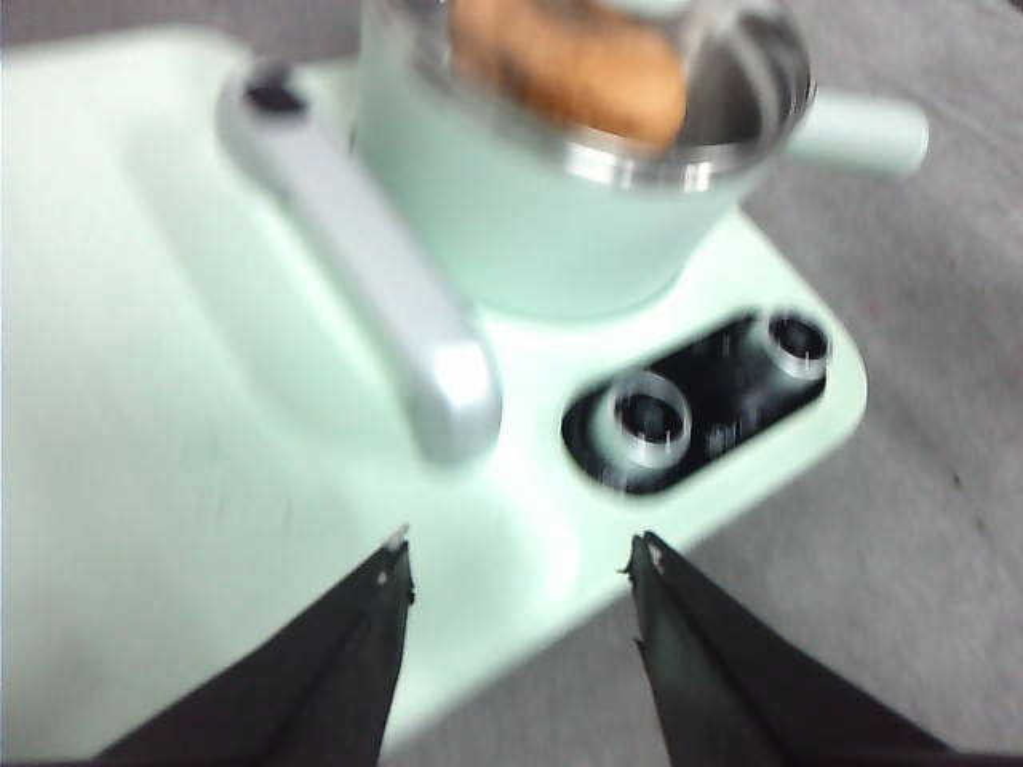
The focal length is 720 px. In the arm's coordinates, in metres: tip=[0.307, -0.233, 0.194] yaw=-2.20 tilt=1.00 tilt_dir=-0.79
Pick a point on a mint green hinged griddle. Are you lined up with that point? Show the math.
Mint green hinged griddle: pixel (211, 454)
Going straight down, the gripper lands at: (457, 675)
Offset right in the picture ≈ -0.069 m
Offset up in the picture ≈ 0.050 m
Picture right, in the arm's axes = (cos(yaw), sin(yaw)) = (cos(-2.20), sin(-2.20)) = (-0.589, -0.808)
Picture up, in the arm's axes = (-sin(yaw), cos(yaw)) = (0.808, -0.589)
Move = offset right × picture right + offset up × picture up = -0.069 × (-0.589, -0.808) + 0.050 × (0.808, -0.589) = (0.081, 0.026) m
Target = tip + move = (0.307, -0.233) + (0.081, 0.026) = (0.388, -0.207) m
Distance to move = √(0.081² + 0.026²) = 0.085 m
Lined up (within 0.02 m)? 0.085 ≥ 0.02, so no
